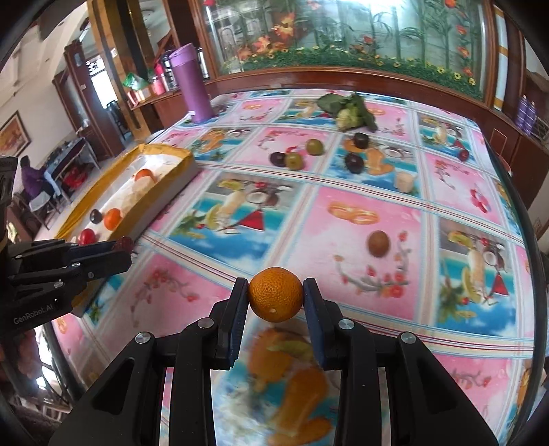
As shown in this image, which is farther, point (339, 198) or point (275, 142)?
point (275, 142)

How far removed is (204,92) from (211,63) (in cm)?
108.6

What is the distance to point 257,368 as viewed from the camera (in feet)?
0.429

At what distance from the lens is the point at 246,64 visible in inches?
41.91

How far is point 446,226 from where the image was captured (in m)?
0.174

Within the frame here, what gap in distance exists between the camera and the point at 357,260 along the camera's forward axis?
17.4 centimetres

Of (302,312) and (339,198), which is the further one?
(339,198)

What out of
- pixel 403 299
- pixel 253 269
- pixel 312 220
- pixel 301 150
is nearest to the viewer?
pixel 403 299

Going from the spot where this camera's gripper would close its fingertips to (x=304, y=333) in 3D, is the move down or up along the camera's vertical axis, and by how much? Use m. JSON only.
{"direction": "down", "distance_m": 0.042}

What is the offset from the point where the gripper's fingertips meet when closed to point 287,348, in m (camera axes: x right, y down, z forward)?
(0.010, 0.052, 0.009)

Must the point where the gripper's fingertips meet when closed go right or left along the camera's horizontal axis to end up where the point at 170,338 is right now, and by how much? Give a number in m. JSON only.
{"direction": "left", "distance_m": 0.043}

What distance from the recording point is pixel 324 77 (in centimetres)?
93.6

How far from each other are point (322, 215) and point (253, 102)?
422 millimetres

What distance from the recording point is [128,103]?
1.426 metres

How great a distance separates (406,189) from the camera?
208 mm

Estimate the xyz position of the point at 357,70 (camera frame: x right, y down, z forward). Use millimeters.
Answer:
(451, -846, 822)

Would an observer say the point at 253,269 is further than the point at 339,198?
No

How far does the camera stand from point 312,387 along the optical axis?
0.116 meters

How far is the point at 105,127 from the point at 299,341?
13.461 ft

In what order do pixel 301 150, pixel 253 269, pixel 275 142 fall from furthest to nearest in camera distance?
1. pixel 275 142
2. pixel 301 150
3. pixel 253 269

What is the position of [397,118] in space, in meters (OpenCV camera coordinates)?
(0.250, -0.221, 0.326)

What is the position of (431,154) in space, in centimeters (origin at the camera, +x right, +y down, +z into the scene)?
(25.8, -12.1, 25.5)

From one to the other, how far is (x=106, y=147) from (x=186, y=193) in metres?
3.878

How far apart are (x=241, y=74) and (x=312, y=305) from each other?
1479mm

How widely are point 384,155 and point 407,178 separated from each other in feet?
0.259

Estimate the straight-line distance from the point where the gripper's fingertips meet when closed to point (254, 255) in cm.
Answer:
7.0

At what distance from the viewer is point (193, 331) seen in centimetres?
7.1
